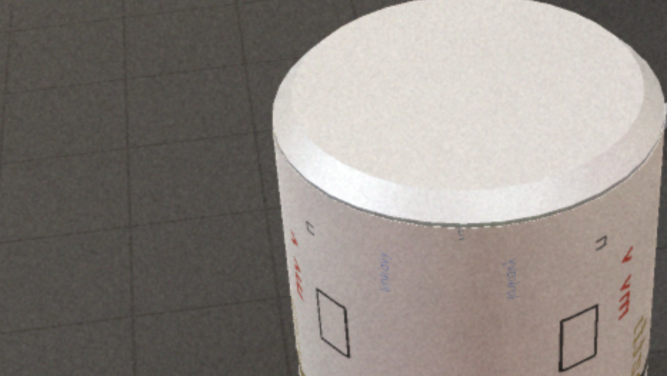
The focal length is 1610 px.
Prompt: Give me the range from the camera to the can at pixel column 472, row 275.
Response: About 0.284 m.

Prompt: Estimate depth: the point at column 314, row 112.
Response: About 0.300 m.

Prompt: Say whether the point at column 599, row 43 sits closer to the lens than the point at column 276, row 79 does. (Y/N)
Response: Y.

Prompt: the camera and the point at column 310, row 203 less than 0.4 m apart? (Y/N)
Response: Y.

